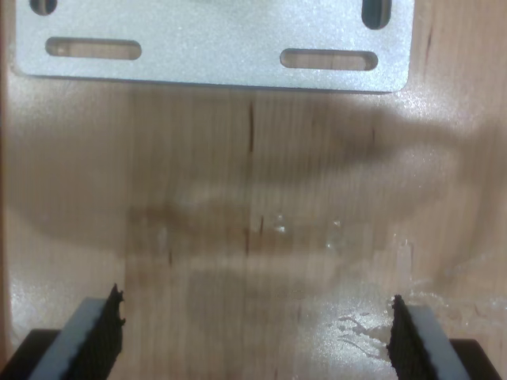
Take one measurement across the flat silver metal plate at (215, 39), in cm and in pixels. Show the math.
True size: about 12.3 cm
Edge pixels: (16, 46), (410, 46)
Size in the image = 410 - 16 = 394 px
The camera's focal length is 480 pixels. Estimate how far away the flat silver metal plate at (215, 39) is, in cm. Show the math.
Depth = focal length * true size / size in the image = 480 * 12.3 / 394 = 15.0 cm
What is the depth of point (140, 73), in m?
0.153
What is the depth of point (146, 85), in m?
0.156
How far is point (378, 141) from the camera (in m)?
0.159
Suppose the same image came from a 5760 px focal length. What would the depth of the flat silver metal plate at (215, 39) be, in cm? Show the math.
Depth = focal length * true size / size in the image = 5760 * 12.3 / 394 = 179.8 cm
